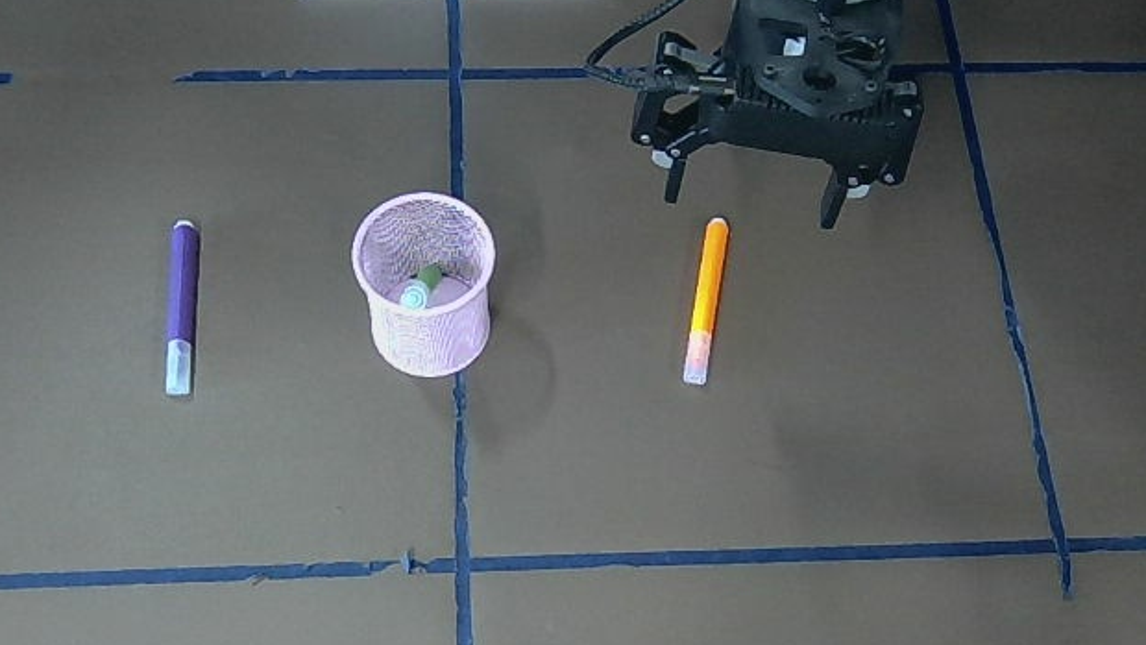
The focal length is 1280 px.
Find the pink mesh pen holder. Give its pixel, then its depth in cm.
(426, 259), 90.1 cm
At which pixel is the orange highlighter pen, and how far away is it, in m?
(714, 254), 0.931 m
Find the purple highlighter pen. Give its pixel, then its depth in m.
(183, 300), 0.894 m
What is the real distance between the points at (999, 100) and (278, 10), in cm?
57.7
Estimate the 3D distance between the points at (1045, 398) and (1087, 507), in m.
0.083
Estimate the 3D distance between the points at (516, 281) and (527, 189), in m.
0.078
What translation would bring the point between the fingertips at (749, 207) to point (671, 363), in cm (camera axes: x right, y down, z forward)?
-3.1, 8.5, 15.1
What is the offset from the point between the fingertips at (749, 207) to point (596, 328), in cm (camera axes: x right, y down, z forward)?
-8.4, 5.9, 16.2
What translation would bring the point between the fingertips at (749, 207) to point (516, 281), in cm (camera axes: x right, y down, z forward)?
-14.1, 2.5, 18.1
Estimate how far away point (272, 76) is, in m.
0.991
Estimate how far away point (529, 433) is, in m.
0.877
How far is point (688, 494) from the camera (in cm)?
86.3
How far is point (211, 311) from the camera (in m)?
0.899
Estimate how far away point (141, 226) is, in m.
0.924
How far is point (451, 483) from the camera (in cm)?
85.6
